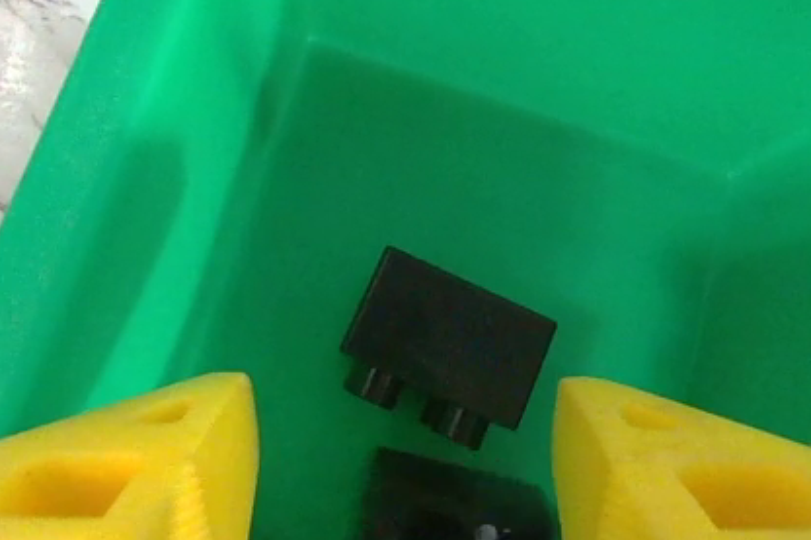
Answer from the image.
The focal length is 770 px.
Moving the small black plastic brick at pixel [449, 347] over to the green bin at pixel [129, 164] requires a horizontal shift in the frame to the left.
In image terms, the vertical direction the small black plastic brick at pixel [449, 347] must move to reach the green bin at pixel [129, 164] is up.
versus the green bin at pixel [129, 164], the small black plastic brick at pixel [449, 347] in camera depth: farther
